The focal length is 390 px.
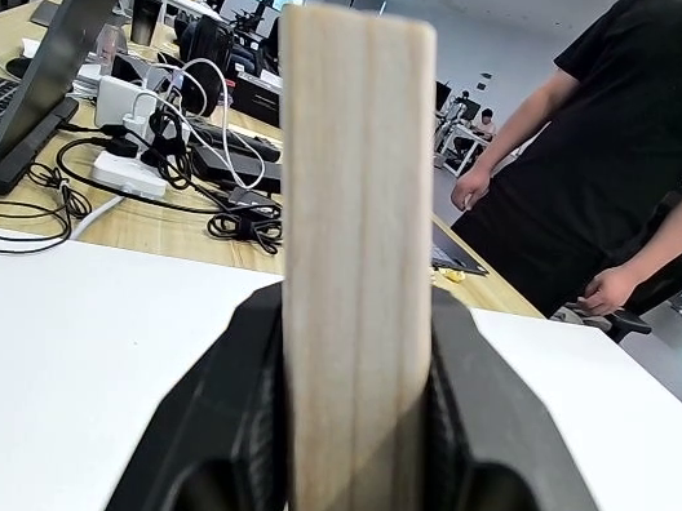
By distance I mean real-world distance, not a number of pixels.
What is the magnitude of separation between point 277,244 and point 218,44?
606mm

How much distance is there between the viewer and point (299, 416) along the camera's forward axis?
0.063 m

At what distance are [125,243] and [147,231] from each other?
1.69 inches

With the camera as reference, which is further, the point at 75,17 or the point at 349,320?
the point at 75,17

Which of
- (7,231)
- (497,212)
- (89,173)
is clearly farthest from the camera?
(497,212)

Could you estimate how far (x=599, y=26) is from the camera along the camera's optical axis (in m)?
1.006

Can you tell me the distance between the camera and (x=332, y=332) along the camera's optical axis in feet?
0.206

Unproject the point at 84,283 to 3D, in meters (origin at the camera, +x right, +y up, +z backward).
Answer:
(-0.252, -0.028, -0.394)

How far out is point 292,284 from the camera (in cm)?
6.4

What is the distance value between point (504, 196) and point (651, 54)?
431mm

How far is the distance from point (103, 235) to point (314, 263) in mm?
497

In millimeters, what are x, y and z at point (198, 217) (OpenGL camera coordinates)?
(-215, 57, -603)

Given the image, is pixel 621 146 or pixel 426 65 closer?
pixel 426 65

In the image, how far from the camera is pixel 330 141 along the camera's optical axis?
64 mm

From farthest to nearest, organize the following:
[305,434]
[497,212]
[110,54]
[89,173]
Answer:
1. [497,212]
2. [110,54]
3. [89,173]
4. [305,434]

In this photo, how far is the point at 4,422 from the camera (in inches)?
10.18

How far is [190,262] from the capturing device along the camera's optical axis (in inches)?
19.47

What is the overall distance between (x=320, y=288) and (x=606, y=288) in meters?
1.075

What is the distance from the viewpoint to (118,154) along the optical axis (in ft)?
1.956

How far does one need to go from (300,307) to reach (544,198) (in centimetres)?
109.6

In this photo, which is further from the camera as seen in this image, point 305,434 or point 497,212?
point 497,212

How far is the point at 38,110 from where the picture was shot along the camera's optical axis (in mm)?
526

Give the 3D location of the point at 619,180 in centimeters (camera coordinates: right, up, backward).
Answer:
(66.5, 17.9, -92.6)
